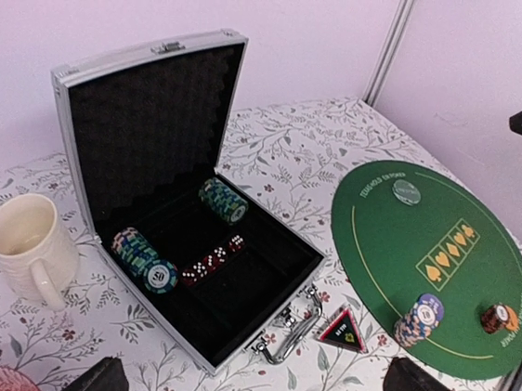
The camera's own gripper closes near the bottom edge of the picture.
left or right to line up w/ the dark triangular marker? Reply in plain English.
Pretty sure it's right.
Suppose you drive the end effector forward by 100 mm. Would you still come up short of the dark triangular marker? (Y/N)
Y
